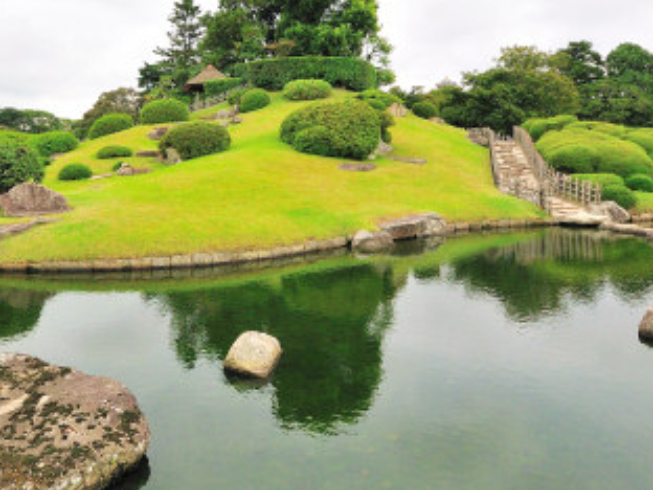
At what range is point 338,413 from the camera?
1030cm

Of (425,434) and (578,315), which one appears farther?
(578,315)

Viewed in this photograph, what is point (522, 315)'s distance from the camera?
17.3m

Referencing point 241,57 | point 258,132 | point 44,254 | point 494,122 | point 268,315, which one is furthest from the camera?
point 241,57

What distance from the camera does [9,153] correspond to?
31.8m

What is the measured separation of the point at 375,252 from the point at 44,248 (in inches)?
585

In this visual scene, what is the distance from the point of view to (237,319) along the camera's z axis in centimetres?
1575

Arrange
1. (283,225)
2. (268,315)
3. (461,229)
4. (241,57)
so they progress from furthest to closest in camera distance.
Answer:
(241,57), (461,229), (283,225), (268,315)

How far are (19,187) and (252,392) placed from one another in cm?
1947

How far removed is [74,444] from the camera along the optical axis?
7210mm

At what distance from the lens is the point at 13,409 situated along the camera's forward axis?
7.67 meters

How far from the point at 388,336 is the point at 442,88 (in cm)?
6465

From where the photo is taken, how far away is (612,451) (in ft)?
31.1

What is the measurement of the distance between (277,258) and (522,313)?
35.2ft

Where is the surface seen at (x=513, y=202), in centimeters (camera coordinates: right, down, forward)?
(1156, -276, 3774)

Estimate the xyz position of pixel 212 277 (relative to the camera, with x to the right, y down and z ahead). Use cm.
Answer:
(-443, 124, 2106)

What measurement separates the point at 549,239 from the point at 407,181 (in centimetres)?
1038

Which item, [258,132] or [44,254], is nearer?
[44,254]

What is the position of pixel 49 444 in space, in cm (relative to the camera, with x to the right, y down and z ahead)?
(-374, 270, 706)

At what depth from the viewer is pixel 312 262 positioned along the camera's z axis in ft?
79.5

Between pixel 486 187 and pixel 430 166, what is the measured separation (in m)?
4.49

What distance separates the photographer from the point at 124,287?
19.0m

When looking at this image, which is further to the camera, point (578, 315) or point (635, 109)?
point (635, 109)
